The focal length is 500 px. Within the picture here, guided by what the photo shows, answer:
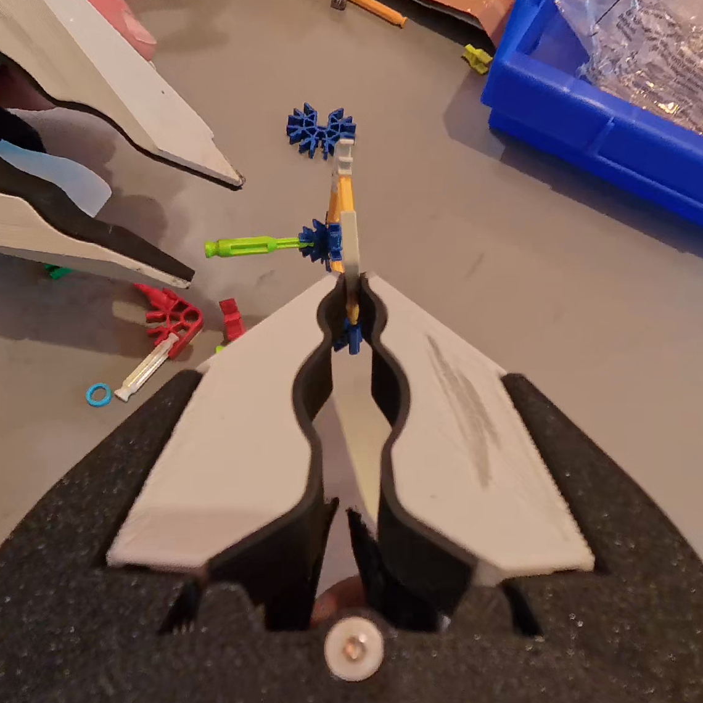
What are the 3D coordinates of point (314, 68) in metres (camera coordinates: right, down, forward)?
(-0.022, -0.169, 0.291)

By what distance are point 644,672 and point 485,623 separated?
1.7cm

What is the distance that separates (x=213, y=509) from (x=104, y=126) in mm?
256

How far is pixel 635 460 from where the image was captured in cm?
22.0

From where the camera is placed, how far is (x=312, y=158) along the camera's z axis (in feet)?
0.86

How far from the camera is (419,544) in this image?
71mm

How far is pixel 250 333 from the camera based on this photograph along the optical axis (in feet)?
0.35

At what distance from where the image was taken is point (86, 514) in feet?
0.23

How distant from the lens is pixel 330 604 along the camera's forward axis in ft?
0.61

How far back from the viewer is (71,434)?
197mm

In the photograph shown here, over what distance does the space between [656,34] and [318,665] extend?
0.33 m

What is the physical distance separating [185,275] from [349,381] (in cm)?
8.8

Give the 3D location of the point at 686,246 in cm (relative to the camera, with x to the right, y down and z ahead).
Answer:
(18.5, -5.8, 27.1)

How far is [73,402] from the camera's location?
202mm

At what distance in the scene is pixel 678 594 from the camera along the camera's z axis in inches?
2.41

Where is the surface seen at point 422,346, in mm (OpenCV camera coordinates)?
(15, -1, 104)
